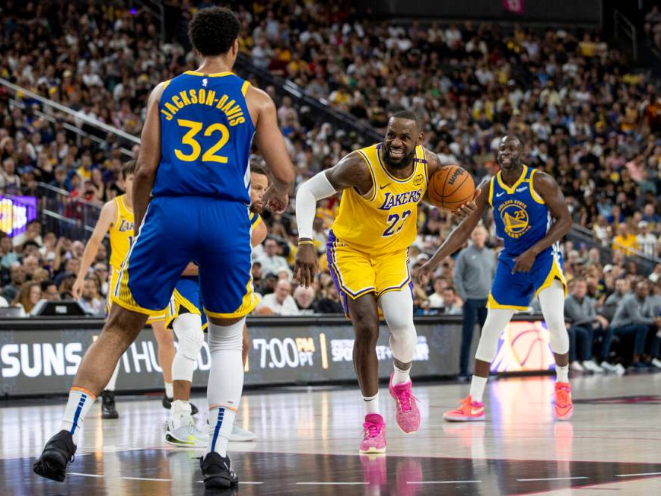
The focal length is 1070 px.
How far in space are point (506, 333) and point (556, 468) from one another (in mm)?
11061

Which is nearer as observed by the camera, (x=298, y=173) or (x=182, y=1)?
(x=298, y=173)

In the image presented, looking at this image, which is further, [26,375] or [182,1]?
[182,1]

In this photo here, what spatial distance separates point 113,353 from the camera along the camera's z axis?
4.99m

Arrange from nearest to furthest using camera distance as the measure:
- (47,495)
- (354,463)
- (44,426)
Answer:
1. (47,495)
2. (354,463)
3. (44,426)

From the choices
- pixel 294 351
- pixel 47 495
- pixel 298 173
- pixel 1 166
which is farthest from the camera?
pixel 298 173

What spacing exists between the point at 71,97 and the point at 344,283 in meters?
14.2

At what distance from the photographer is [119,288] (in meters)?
5.07

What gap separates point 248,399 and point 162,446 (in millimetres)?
4989

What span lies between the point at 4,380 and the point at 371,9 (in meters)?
21.2

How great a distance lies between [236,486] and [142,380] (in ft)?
26.1

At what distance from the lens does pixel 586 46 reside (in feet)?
103

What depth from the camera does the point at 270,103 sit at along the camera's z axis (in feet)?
17.1

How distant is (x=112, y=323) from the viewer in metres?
5.04

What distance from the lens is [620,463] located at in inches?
222

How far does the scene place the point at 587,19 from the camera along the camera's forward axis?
33.1 m

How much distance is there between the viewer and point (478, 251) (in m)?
15.8

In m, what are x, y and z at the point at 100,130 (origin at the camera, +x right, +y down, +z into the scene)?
(-4.14, -2.11, 19.16)

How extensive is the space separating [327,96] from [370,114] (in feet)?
3.58

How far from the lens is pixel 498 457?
6007mm

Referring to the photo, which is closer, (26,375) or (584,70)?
(26,375)

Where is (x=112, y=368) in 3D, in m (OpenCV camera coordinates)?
(-1.01, 0.56, 4.97)

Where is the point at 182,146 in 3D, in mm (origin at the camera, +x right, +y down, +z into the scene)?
(-695, -478, 5032)
